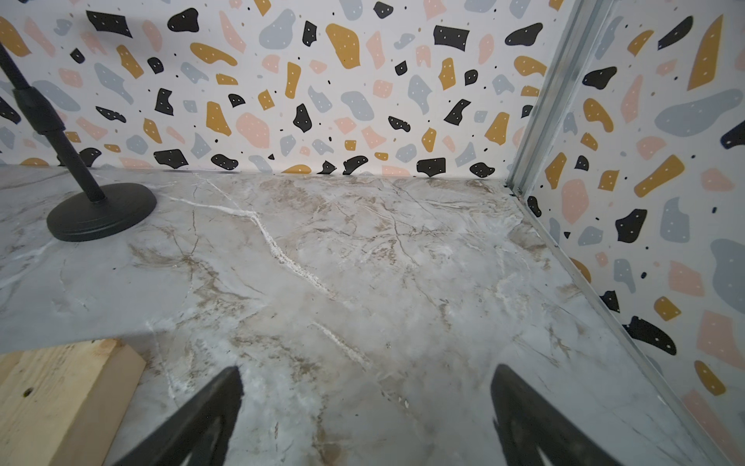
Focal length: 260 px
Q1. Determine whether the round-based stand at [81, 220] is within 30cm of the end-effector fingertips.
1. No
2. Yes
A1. 1

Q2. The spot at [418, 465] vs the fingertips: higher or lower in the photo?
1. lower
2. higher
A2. 1

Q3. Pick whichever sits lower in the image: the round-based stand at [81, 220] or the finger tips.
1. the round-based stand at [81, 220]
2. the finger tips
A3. 2

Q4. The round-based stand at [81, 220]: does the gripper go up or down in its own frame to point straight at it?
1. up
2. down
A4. 2

